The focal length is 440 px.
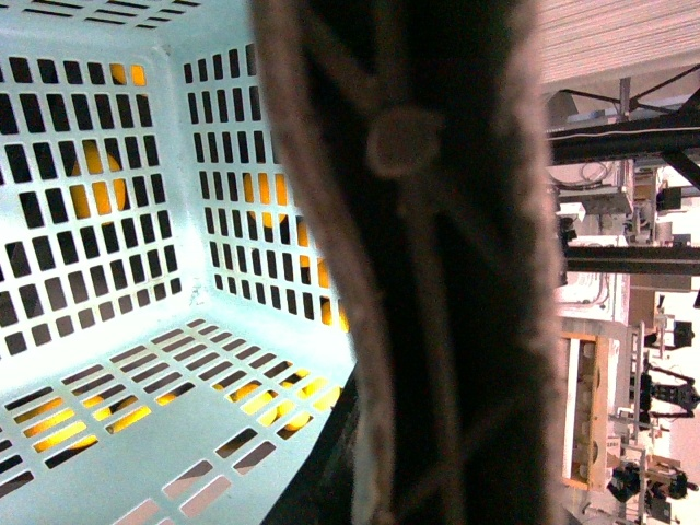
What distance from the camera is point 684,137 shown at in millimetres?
771
